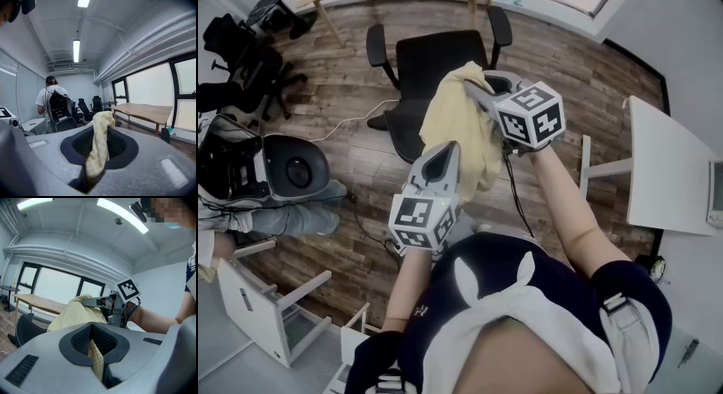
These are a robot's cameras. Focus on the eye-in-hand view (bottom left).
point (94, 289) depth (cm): 234
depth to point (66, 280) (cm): 192
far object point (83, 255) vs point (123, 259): point (123, 259)
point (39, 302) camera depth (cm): 90
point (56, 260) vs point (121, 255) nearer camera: point (56, 260)
